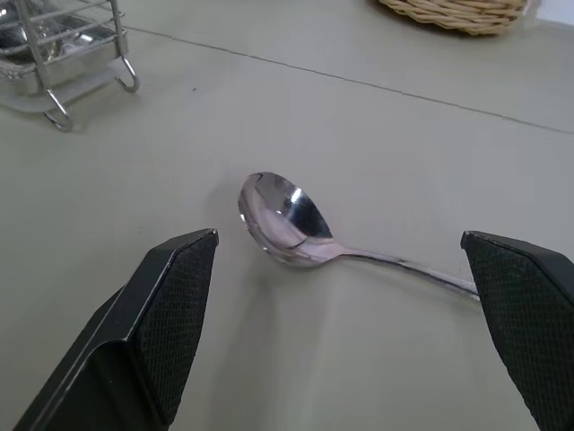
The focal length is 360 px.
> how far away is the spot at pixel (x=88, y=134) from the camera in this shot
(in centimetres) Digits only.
17.5
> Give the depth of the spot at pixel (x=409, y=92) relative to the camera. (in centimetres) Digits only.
26.2
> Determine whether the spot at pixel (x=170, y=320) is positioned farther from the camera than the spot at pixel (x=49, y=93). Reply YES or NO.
NO
